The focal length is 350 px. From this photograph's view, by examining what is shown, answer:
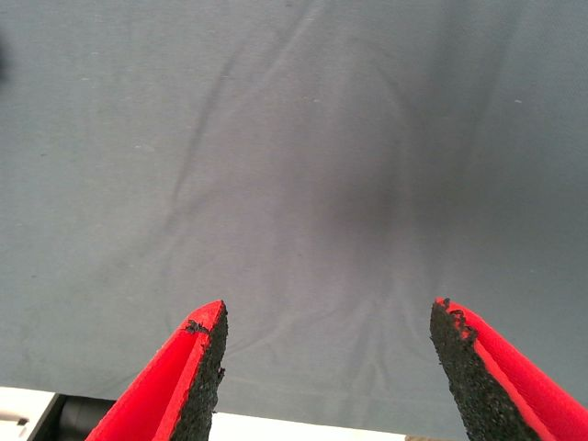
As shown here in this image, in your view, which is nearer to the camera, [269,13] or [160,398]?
[160,398]

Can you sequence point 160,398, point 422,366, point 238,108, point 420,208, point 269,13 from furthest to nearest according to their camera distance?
point 422,366
point 420,208
point 238,108
point 269,13
point 160,398

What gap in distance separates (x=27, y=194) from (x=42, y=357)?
0.156m

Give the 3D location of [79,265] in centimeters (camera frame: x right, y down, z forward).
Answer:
(-15.4, 3.5, 24.5)

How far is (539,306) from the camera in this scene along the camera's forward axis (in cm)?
25.2

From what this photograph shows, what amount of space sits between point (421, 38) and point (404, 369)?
245 millimetres

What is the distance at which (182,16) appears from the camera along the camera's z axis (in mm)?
174

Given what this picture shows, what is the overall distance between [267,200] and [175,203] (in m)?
0.058

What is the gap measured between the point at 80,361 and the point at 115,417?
11.55 inches

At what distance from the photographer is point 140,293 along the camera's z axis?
256mm

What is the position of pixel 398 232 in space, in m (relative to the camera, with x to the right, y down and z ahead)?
(0.063, 0.011, 0.226)

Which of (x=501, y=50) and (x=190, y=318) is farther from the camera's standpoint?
(x=501, y=50)

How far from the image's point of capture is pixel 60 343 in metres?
0.283

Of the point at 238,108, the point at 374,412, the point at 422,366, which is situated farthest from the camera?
the point at 374,412

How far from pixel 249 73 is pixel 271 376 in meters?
0.239

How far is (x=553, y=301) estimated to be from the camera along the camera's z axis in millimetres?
249

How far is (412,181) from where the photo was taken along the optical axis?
20.9 centimetres

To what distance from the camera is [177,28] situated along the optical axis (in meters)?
0.176

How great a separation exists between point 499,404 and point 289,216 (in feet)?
0.547

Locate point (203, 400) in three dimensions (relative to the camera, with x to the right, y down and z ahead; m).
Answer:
(-0.020, 0.038, 0.072)

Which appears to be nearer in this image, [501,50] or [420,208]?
[501,50]

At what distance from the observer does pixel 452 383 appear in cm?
8.5

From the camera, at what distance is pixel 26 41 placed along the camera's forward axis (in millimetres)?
181
